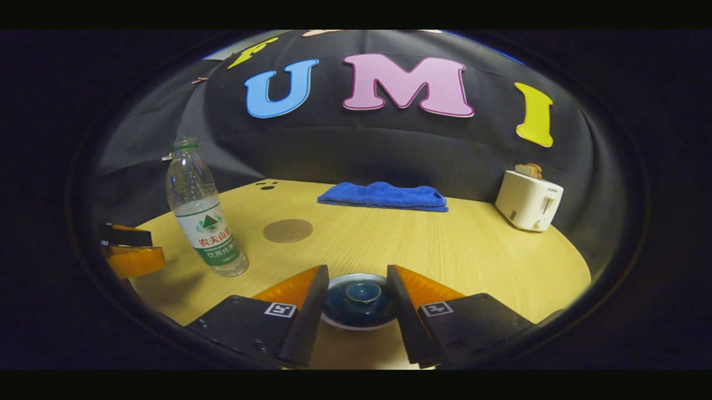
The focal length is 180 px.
How far is it from the spot at column 445, row 98 over to the spot at column 232, row 281? Use cm. Round it. Leave out the unit.
Answer:
66
what depth is the round brown coaster at
Use cm. Round it. Leave out the unit.
Answer:
33
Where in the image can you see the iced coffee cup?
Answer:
not found
What depth does the camera see the table at pixel column 473, row 250 at? Use cm. Round it. Leave out the unit.
Answer:
27
Depth of the spot at column 510, row 200 from the viewer? Use cm. Round it. Leave out the unit.
Answer:
37
